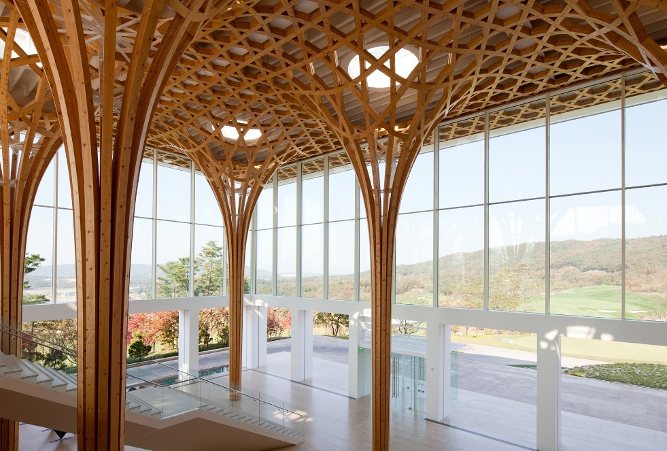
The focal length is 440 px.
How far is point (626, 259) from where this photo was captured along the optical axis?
15172 millimetres

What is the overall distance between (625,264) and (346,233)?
13062 mm

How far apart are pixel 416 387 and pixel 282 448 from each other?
706 centimetres

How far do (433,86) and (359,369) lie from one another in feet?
48.9

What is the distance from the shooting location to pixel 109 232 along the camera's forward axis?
6.66 m

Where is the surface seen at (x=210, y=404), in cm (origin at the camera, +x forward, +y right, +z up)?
(1439, -402, -584)

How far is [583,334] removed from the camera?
1531 cm

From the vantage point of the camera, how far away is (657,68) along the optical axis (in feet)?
31.9

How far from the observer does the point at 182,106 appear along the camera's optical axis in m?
17.5

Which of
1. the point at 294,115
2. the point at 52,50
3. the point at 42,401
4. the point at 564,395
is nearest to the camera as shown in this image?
the point at 52,50

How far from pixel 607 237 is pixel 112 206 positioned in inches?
627

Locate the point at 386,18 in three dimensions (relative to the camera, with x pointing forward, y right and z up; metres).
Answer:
(10.87, 1.31, 5.12)

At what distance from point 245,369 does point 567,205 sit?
68.4ft

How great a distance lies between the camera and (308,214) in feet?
87.1

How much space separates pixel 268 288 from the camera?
28.5 metres

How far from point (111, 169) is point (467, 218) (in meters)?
15.5

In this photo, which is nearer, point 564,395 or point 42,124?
point 42,124

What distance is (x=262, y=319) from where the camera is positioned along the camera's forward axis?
29.1m

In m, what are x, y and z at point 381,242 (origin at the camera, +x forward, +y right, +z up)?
(15.14, 1.64, -0.59)

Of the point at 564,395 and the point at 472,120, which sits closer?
the point at 472,120

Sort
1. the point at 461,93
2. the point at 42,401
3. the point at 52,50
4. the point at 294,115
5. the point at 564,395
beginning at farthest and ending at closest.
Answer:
the point at 564,395, the point at 294,115, the point at 461,93, the point at 42,401, the point at 52,50

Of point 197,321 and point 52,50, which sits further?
point 197,321

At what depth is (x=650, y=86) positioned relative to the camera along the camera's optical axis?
15.2 metres
